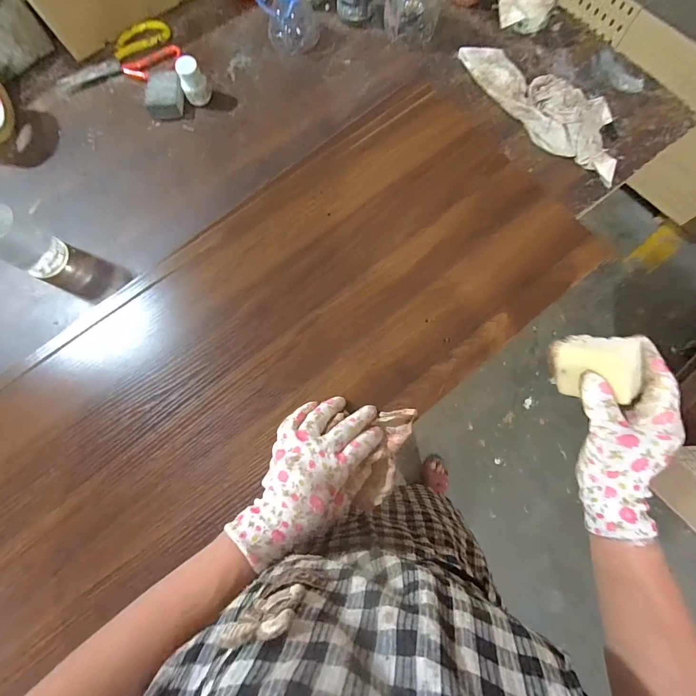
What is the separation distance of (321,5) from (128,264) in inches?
21.67

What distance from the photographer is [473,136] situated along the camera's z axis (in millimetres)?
468

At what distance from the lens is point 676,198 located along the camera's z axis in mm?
1149

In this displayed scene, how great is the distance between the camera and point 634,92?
1.828ft

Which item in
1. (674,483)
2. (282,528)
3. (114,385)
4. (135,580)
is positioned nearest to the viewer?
(282,528)

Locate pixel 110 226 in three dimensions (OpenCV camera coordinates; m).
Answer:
(-0.351, -0.180, 0.515)

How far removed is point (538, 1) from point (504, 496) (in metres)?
1.22

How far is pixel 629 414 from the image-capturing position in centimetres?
31.3

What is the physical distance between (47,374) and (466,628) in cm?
49.1

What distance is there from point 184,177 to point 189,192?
2.6 cm

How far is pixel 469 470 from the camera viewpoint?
3.870 feet

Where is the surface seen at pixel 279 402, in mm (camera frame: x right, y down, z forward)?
(-80, 63, 405)

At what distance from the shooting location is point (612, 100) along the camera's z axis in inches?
22.01

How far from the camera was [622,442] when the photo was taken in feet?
0.96

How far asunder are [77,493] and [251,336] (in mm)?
249

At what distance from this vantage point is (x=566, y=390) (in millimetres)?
344

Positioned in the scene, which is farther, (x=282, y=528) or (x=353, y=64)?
(x=353, y=64)

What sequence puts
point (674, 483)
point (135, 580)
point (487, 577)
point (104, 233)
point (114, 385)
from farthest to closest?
1. point (674, 483)
2. point (104, 233)
3. point (487, 577)
4. point (114, 385)
5. point (135, 580)

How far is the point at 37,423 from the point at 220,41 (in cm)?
65.9

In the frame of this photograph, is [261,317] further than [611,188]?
No

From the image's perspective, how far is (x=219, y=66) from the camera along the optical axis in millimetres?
584

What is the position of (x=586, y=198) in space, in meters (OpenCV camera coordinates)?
(0.359, -0.225, 0.525)

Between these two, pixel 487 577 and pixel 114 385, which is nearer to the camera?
pixel 114 385
